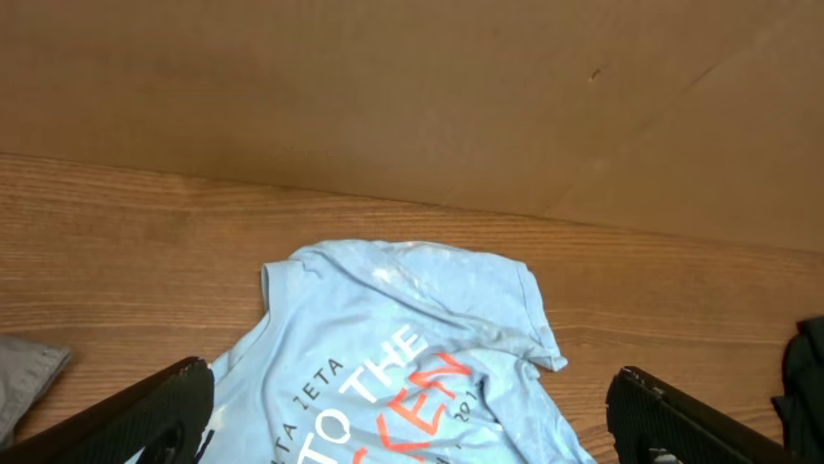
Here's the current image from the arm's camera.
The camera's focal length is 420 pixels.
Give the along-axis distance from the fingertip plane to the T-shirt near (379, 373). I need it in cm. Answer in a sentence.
The remaining forward travel before the fingers are even with the T-shirt near (379, 373) is 23.4 cm.
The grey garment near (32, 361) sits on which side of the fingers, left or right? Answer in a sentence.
In the photo, the grey garment near (32, 361) is found to the left of the gripper.
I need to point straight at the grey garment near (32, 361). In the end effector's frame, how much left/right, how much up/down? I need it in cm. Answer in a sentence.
To line the gripper up with the grey garment near (32, 361) in its own frame, it should move 25.7 cm left and 12.8 cm down.
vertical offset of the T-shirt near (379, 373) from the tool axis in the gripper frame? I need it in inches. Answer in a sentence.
The TCP, moving up or down in the tool frame to center on the T-shirt near (379, 373), needs to go 9.0 in down.
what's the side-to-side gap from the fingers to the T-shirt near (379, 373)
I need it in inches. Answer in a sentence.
With respect to the gripper tips, the lateral displacement of the T-shirt near (379, 373) is 1.3 in left.
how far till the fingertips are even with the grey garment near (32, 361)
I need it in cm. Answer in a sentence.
The along-axis distance from the fingertips to the grey garment near (32, 361) works out to 14.1 cm.
